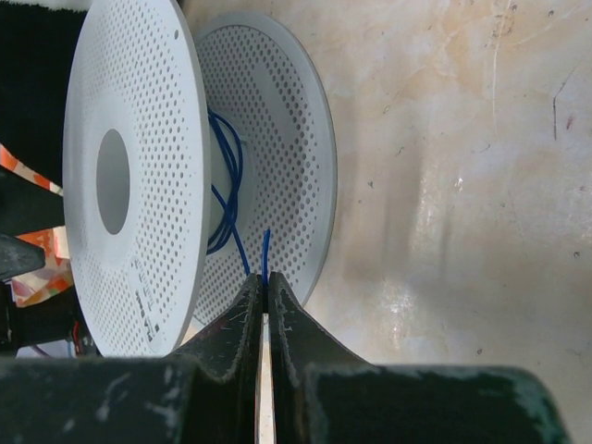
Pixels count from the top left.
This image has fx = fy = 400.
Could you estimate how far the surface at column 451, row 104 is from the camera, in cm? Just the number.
13.8
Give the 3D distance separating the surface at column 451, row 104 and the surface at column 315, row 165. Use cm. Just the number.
6.6
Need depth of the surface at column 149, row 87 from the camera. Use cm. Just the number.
15.9
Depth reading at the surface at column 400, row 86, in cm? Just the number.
15.2
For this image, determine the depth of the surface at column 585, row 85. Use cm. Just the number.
11.1
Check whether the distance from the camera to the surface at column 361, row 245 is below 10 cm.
no
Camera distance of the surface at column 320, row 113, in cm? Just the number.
18.1
